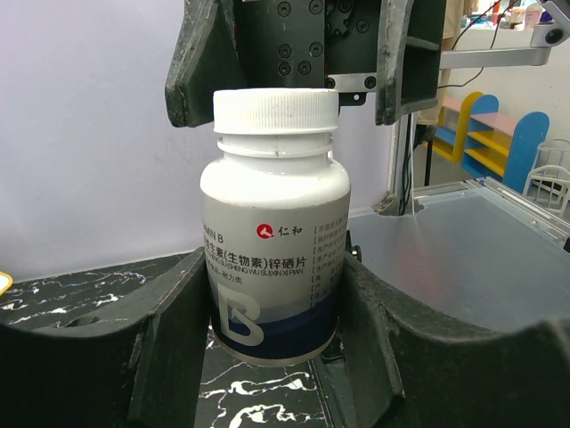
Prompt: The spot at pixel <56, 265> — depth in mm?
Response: 746 mm.

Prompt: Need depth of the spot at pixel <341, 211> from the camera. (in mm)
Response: 107 mm.

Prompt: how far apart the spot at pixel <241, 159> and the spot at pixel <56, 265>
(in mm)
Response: 807 mm.

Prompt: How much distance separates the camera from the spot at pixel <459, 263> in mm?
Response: 622 mm.

